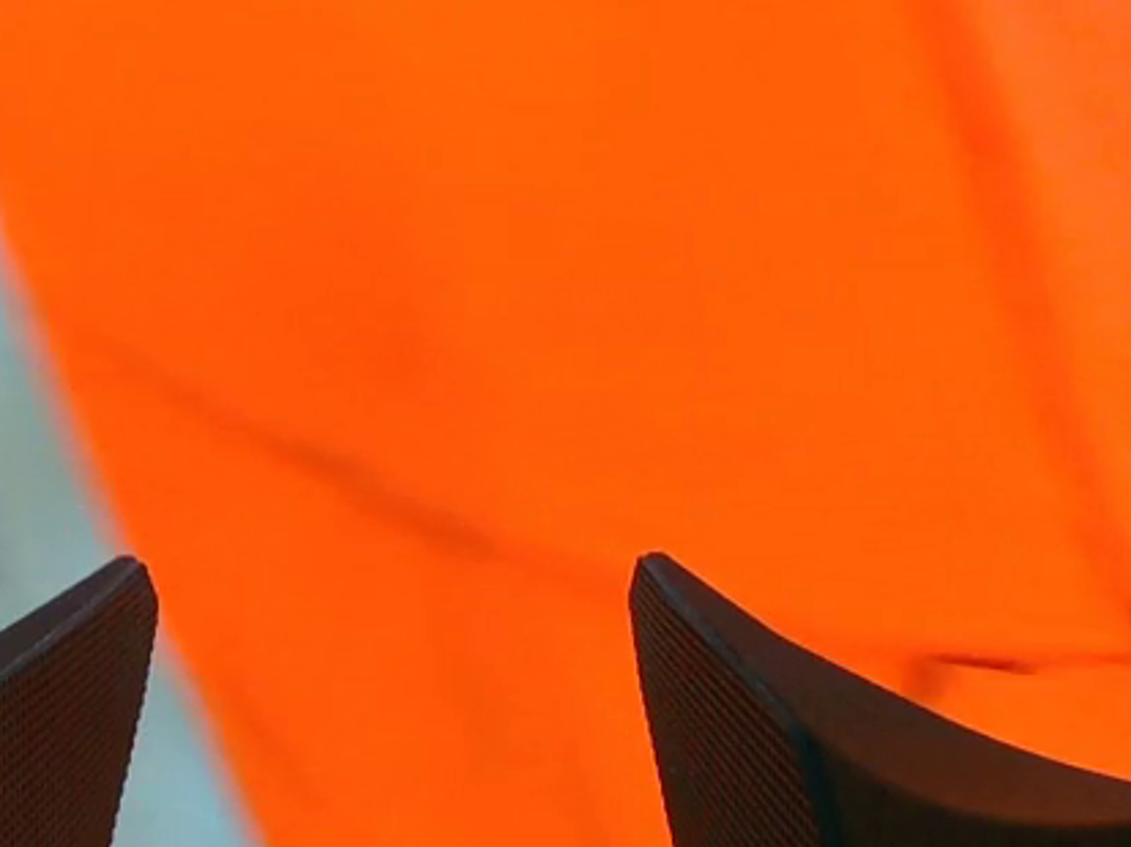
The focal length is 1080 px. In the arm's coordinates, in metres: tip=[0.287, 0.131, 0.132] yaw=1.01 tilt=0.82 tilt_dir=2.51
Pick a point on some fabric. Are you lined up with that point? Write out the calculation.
Fabric: pixel (520, 187)
Spot straight below the gripper: (370, 495)
Gap right in the picture: about 0.036 m
Gap up in the picture: about 0.074 m
Picture right, in the arm's axes = (cos(yaw), sin(yaw)) = (cos(1.01), sin(1.01)) = (0.532, 0.847)
Picture up, in the arm's axes = (-sin(yaw), cos(yaw)) = (-0.847, 0.532)
Move = gap right * picture right + gap up * picture up = 0.036 * (0.532, 0.847) + 0.074 * (-0.847, 0.532) = (-0.044, 0.070) m
Goal = tip + move = (0.287, 0.131) + (-0.044, 0.070) = (0.243, 0.201) m
Length of the move = sqrt((-0.044)^2 + 0.070^2) = 0.083 m
Lined up (within 0.02 m)? 0.083 >= 0.02, so no
